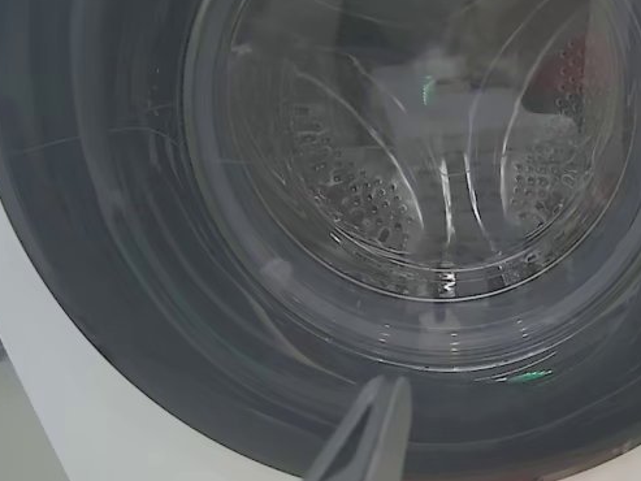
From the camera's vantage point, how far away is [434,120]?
1.269ft

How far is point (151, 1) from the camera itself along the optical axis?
32.7 centimetres

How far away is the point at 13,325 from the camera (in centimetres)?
43.8

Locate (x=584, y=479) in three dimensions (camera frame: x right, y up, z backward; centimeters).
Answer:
(18.9, -17.8, -42.7)

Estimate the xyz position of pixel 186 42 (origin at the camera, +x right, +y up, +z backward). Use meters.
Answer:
(-0.062, 0.097, -0.352)

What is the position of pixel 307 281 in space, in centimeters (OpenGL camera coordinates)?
(-0.6, -2.7, -42.2)

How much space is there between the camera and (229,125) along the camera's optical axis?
1.268ft

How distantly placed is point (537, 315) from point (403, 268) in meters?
0.095

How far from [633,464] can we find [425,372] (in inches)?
7.08

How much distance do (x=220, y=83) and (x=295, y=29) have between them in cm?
4.9

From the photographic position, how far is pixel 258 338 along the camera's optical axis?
398 mm

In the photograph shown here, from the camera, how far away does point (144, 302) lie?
15.11 inches

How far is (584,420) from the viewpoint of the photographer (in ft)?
1.186

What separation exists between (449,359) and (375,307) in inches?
2.42

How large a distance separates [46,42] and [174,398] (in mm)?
198

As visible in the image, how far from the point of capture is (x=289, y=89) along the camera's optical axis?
386mm

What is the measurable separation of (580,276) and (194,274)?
0.234m

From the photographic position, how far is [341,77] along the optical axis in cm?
38.2
